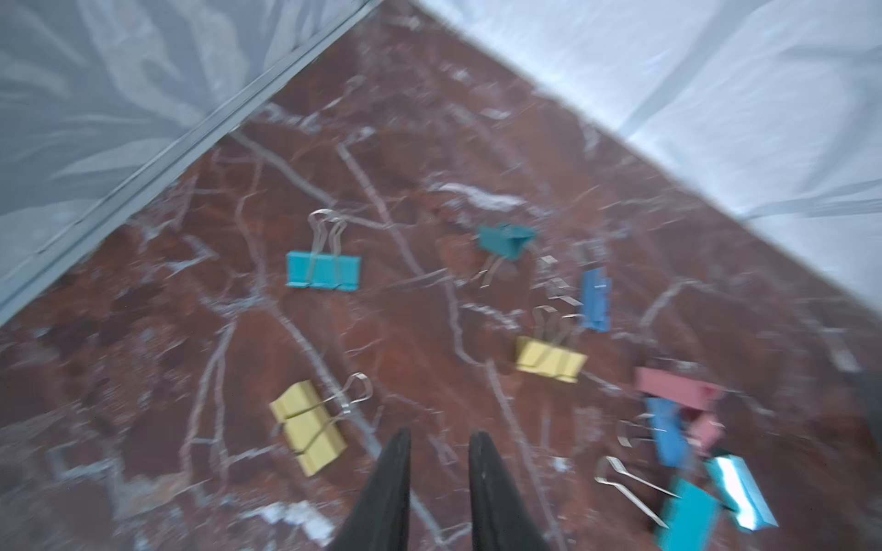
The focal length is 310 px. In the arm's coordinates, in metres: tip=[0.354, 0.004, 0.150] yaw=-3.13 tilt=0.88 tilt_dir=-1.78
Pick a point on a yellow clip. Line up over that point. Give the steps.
Yellow clip: at (313, 437)
Going straight down, the gripper lands at: (389, 425)
Gap right in the image ≈ -0.049 m
Gap up in the image ≈ -0.005 m
Image right, in the arm's axes = (cos(yaw), sin(yaw)) = (cos(-3.13), sin(-3.13)) = (-1.000, -0.012)
Image up, in the arm's axes = (-sin(yaw), cos(yaw)) = (0.012, -1.000)
Move = gap right × image right + gap up × image up = -0.049 × (-1.000, -0.012) + (-0.005) × (0.012, -1.000) = (0.049, 0.006) m
New position = tip + move = (0.354, 0.004) + (0.049, 0.006) = (0.403, 0.010) m
Length of the move = √(0.049² + 0.006²) = 0.049 m
Lined up already (within 0.02 m)? 0.049 ≥ 0.02, so no
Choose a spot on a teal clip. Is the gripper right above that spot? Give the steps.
Teal clip: at (319, 270)
Going straight down, the gripper lands at: (389, 425)
Gap right in the image ≈ -0.059 m
Gap up in the image ≈ 0.102 m
Image right, in the arm's axes = (cos(yaw), sin(yaw)) = (cos(-3.13), sin(-3.13)) = (-1.000, -0.012)
Image up, in the arm's axes = (-sin(yaw), cos(yaw)) = (0.012, -1.000)
Move = gap right × image right + gap up × image up = -0.059 × (-1.000, -0.012) + 0.102 × (0.012, -1.000) = (0.060, -0.101) m
New position = tip + move = (0.354, 0.004) + (0.060, -0.101) = (0.414, -0.097) m
Length of the move = √(0.060² + (-0.101)²) = 0.117 m
Lined up (within 0.02 m)? 0.117 ≥ 0.02, so no
